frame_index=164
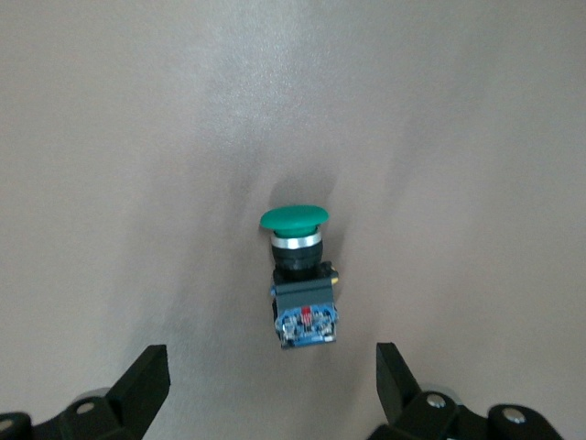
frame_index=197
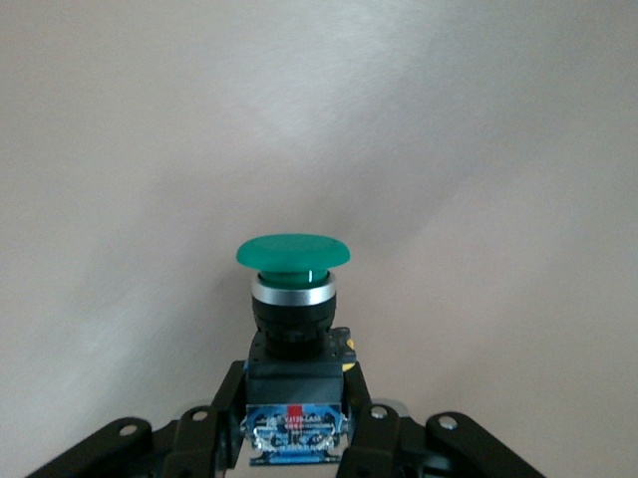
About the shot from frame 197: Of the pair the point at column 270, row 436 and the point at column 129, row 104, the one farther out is the point at column 129, row 104.
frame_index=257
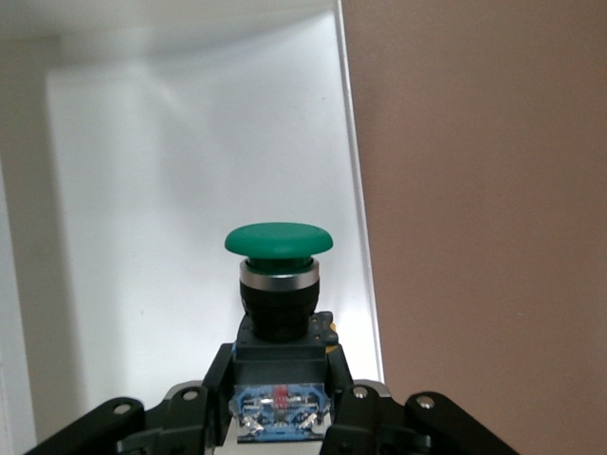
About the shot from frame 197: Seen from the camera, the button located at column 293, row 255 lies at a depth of thirteen centimetres.
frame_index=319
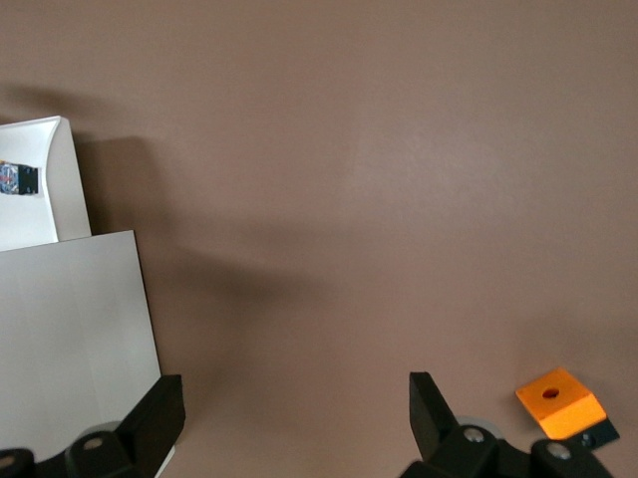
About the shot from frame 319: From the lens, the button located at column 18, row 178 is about forty-six centimetres away.
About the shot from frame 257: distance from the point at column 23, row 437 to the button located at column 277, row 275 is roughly twenty centimetres
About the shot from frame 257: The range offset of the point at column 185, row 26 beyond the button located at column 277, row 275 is nine centimetres.
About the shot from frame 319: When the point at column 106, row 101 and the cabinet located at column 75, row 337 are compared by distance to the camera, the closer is the cabinet located at column 75, row 337.
